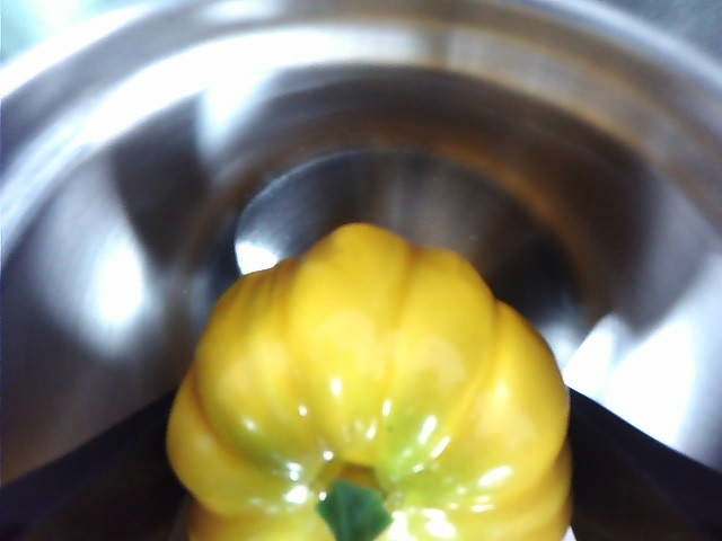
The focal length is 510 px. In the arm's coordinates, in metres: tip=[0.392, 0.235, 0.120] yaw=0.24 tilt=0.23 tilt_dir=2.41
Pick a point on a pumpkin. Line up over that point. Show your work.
Pumpkin: at (372, 396)
Spot straight below the gripper: (374, 390)
Gap right in the picture ≈ 0.005 m
Gap up in the picture ≈ 0.020 m
Picture right, in the arm's axes = (cos(yaw), sin(yaw)) = (cos(0.24), sin(0.24)) = (0.971, 0.238)
Picture up, in the arm's axes = (-sin(yaw), cos(yaw)) = (-0.238, 0.971)
Move = gap right × picture right + gap up × picture up = 0.005 × (0.971, 0.238) + 0.020 × (-0.238, 0.971) = (0.000, 0.021) m
Goal = tip + move = (0.392, 0.235) + (0.000, 0.021) = (0.392, 0.256) m
Length of the move = √(0.000² + 0.021²) = 0.021 m
Already lined up (within 0.02 m)? 0.021 ≥ 0.02, so no
